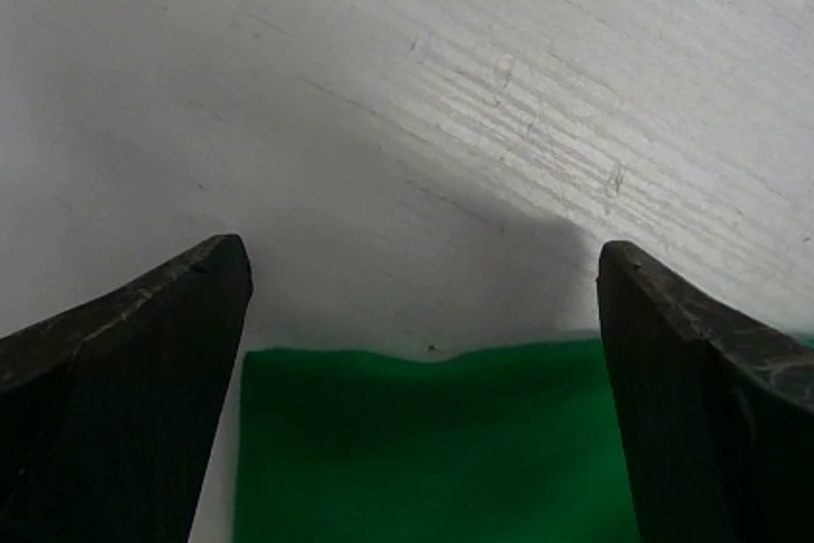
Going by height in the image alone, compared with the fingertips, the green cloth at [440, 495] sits lower.
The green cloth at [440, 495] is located 5.3 centimetres from the end effector's fingertips.
